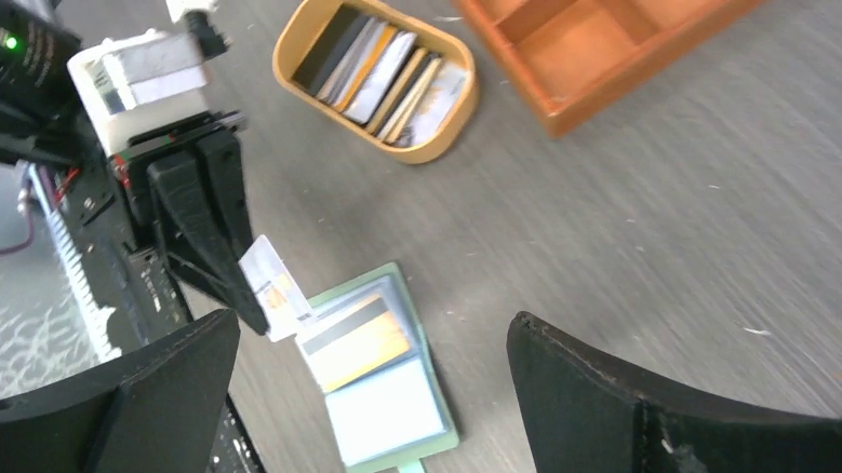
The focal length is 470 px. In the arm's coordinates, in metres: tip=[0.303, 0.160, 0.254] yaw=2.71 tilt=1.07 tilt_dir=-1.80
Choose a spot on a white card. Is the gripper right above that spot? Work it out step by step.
White card: pixel (286, 308)
Spot straight below the gripper: (477, 333)
Offset right in the picture: about -0.092 m
Offset up in the picture: about 0.013 m
Picture right, in the arm's axes = (cos(yaw), sin(yaw)) = (cos(2.71), sin(2.71)) = (-0.908, 0.418)
Picture up, in the arm's axes = (-sin(yaw), cos(yaw)) = (-0.418, -0.908)
Move = offset right * picture right + offset up * picture up = -0.092 * (-0.908, 0.418) + 0.013 * (-0.418, -0.908) = (0.078, -0.050) m
New position = tip + move = (0.303, 0.160) + (0.078, -0.050) = (0.381, 0.110) m
Length of the move = sqrt(0.078^2 + (-0.050)^2) = 0.093 m
Lined up (within 0.02 m)? 0.093 >= 0.02, so no
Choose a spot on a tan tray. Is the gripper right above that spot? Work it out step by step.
Tan tray: pixel (298, 26)
Spot straight below the gripper: (477, 333)
Offset right in the picture: about -0.148 m
Offset up in the picture: about 0.281 m
Picture right, in the arm's axes = (cos(yaw), sin(yaw)) = (cos(2.71), sin(2.71)) = (-0.908, 0.418)
Picture up, in the arm's axes = (-sin(yaw), cos(yaw)) = (-0.418, -0.908)
Move = offset right * picture right + offset up * picture up = -0.148 * (-0.908, 0.418) + 0.281 * (-0.418, -0.908) = (0.017, -0.317) m
New position = tip + move = (0.303, 0.160) + (0.017, -0.317) = (0.320, -0.157) m
Length of the move = sqrt(0.017^2 + (-0.317)^2) = 0.317 m
Lined up (within 0.02 m)? 0.317 >= 0.02, so no
